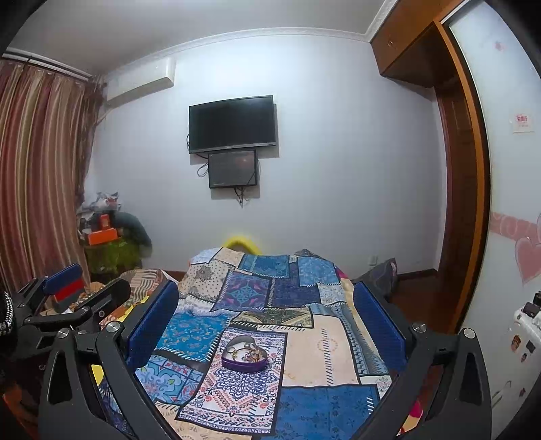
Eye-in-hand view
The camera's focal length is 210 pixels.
The depth of the point at 172,63 exceeds that of the point at 384,66 by 0.20 m.
The point at 382,70 sits 1.32 m from the camera.
In this image, the depth of the point at 95,213 is roughly 1.46 m.
The picture puts the point at 97,275 at a depth of 1.46 m.
